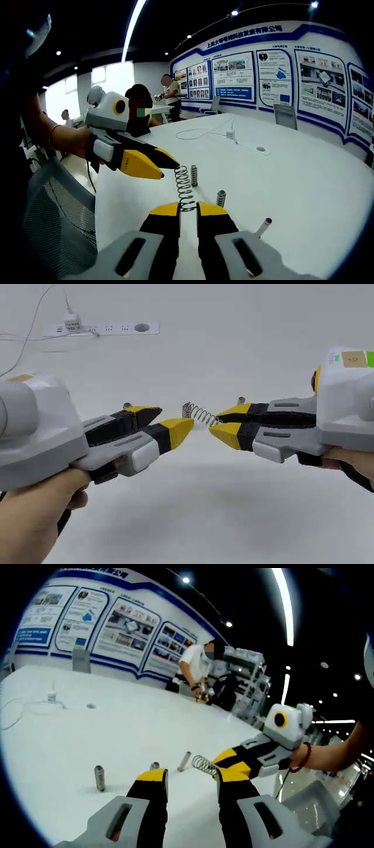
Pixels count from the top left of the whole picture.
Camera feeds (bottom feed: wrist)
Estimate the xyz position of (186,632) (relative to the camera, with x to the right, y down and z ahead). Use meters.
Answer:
(-0.077, -1.668, 2.268)

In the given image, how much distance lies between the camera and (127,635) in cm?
156.1

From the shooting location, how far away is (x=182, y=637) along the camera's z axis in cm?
226.5

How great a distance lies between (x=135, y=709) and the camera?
1.667 feet

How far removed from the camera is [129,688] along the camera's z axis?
2.559ft

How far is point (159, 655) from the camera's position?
2.173m

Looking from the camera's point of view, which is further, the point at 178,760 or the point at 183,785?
the point at 178,760

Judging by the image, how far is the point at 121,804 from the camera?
4.9cm

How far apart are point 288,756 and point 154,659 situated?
240.9 centimetres

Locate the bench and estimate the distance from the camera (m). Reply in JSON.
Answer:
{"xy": [117, 726], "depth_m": 0.336}

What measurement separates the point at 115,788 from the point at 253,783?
40.3cm

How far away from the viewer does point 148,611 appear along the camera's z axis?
1.537 m

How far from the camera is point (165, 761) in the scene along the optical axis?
0.295 metres

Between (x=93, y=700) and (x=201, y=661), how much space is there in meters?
1.368

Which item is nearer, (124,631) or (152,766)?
(152,766)

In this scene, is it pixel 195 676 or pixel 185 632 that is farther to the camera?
pixel 185 632

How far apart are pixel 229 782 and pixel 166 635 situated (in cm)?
251.3

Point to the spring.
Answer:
(201, 764)

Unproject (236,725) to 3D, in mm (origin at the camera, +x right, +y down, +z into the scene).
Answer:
(423, 137, 1075)
